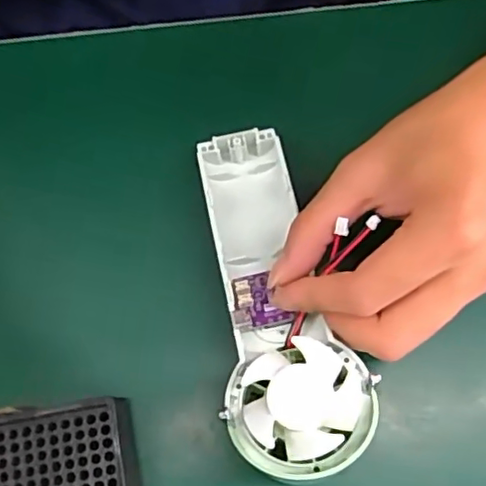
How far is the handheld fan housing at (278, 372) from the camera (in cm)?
27.9
